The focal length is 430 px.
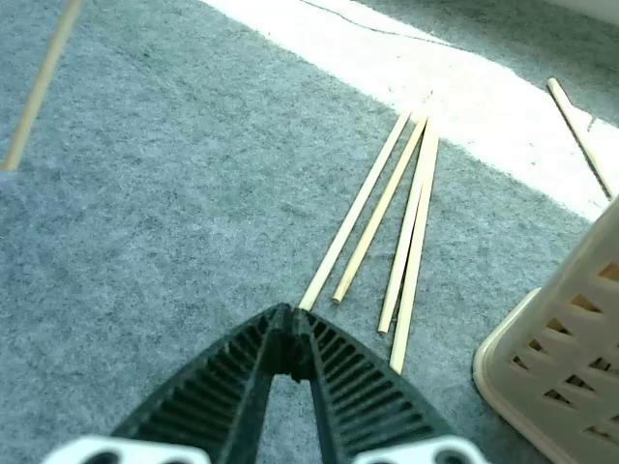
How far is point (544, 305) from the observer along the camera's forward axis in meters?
0.133

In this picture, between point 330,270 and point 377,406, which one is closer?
point 377,406

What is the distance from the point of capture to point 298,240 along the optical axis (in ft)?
0.743

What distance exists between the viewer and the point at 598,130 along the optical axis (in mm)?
287

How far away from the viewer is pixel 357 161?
0.859 ft

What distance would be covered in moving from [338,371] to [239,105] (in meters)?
0.230

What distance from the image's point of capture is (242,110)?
0.943ft

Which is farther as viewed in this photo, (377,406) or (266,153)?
(266,153)

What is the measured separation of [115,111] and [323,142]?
13.7cm

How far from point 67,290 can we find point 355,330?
136mm

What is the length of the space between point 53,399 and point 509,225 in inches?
9.02

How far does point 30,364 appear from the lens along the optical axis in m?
0.184

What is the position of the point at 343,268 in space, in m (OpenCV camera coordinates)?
(0.011, 0.018, 0.217)

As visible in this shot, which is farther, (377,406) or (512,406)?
(512,406)

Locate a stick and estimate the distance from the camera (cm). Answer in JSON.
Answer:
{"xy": [580, 135], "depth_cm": 28.3}

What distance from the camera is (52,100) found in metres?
0.289

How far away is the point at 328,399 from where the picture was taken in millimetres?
91

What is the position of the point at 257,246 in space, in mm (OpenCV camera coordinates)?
(-32, 7, 223)
